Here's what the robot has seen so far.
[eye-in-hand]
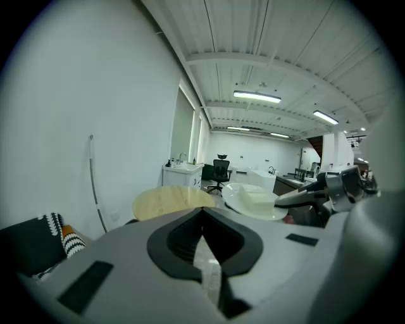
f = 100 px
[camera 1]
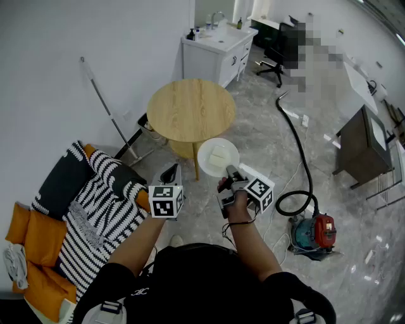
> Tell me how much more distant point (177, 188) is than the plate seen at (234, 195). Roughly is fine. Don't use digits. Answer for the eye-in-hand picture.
sixty-five centimetres
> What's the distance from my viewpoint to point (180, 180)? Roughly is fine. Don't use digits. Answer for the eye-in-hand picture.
one hundred thirty-nine centimetres
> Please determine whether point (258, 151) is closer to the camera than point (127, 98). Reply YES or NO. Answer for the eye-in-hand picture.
NO
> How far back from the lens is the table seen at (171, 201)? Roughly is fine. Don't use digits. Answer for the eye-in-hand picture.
sixty-two centimetres
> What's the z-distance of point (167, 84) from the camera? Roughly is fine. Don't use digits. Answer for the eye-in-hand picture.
one hundred eighteen centimetres
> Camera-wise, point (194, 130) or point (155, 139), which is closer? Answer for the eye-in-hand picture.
point (155, 139)
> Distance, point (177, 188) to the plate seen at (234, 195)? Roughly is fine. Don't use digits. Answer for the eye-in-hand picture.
seventy-four centimetres
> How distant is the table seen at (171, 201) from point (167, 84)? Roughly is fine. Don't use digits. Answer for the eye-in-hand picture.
one hundred fifty-eight centimetres
